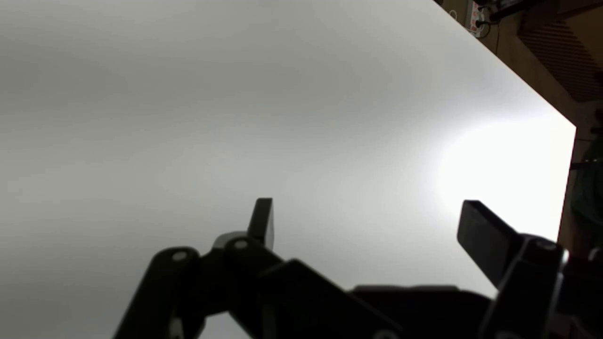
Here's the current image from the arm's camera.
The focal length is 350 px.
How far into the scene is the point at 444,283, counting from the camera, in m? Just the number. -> 0.538
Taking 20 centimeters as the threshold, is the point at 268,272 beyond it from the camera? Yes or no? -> No.
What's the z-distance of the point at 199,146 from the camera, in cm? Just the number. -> 35.4
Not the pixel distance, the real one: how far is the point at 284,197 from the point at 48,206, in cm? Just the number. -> 22.1
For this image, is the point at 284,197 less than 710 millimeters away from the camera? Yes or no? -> Yes.
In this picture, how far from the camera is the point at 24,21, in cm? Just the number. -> 28.5
